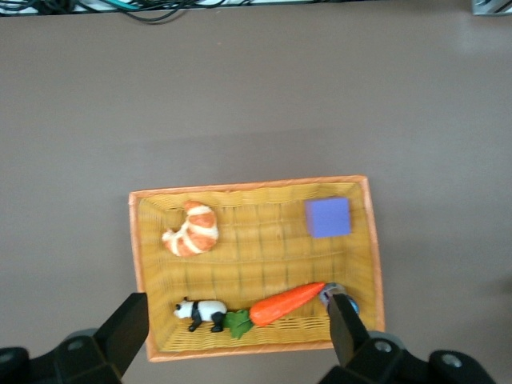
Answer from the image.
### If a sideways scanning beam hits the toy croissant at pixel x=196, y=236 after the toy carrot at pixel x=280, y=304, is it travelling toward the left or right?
Left

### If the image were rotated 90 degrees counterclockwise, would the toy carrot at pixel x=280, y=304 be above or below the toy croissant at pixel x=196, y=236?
Above

